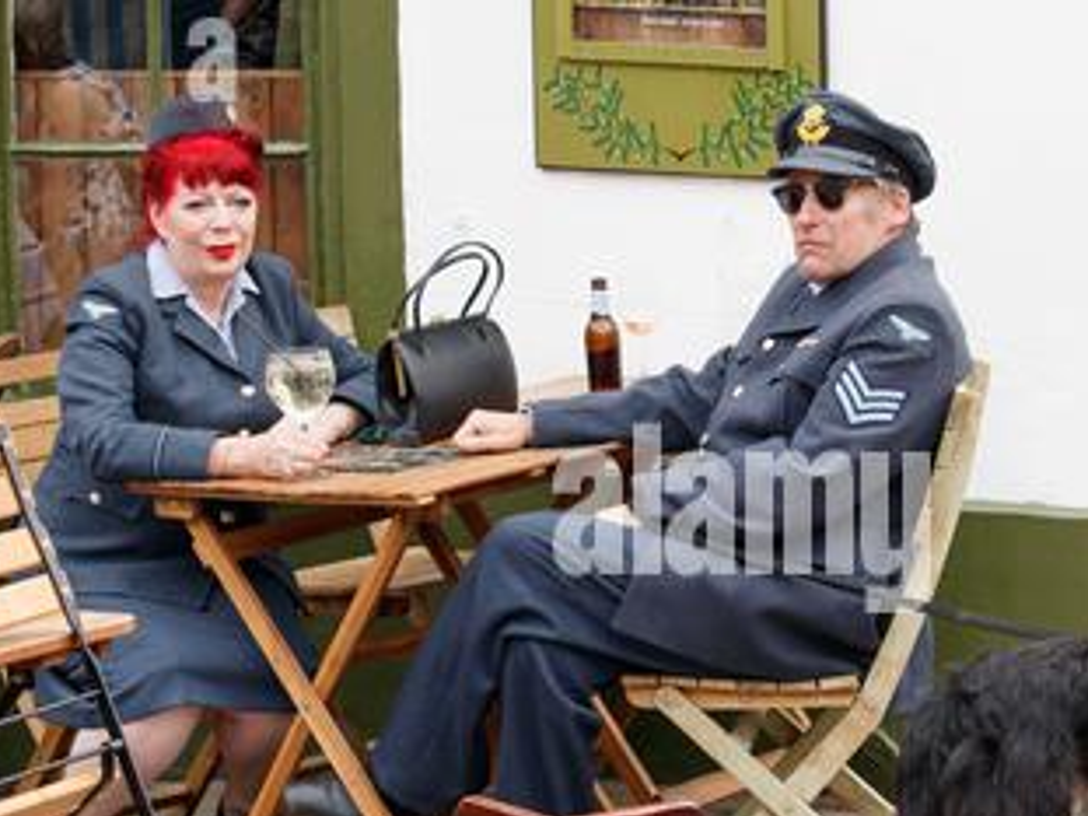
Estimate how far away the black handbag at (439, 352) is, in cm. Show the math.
Edge pixels: (448, 247), (447, 438)
True size ≈ 35.8 cm
Size in the image = √((448 − 447)² + (438 − 247)²) = 191 px
Focal length ≈ 3180 px
Depth = focal length × true size ÷ size in the image = 3180 × 35.8 ÷ 191 = 596.0 cm
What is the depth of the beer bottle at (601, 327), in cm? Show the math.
Edge pixels: (598, 276), (605, 391)
True size ≈ 22.9 cm
Size in the image = √((605 − 598)² + (391 − 276)²) = 115 px
Depth = focal length × true size ÷ size in the image = 3180 × 22.9 ÷ 115 = 633.2 cm
